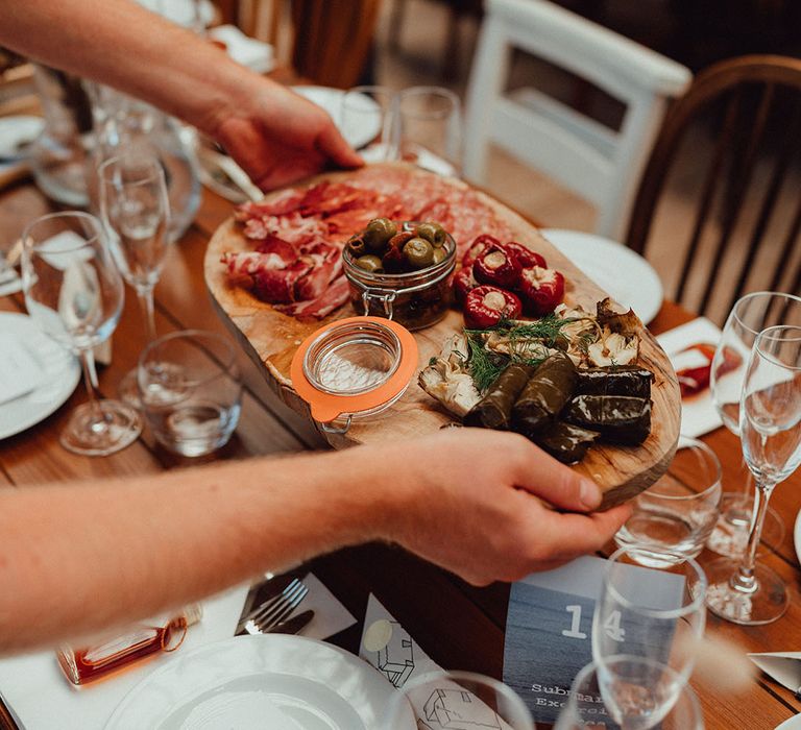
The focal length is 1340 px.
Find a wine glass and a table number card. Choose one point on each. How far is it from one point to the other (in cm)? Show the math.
Wine glass: pixel (728, 405), depth ≈ 104.8 cm
Table number card: pixel (564, 629), depth ≈ 89.5 cm
Difference across the image ≈ 20.6 cm
Depth difference = 104.8 - 89.5 = 15.3 cm
Distance = √(difference across the image² + depth difference²) = √(20.6² + 15.3²) = 25.7 cm
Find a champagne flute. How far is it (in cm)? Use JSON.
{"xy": [136, 235], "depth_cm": 112.0}
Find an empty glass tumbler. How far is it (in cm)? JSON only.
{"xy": [676, 508], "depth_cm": 101.7}
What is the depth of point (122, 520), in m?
0.818
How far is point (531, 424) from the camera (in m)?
0.925
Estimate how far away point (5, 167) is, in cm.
147.1
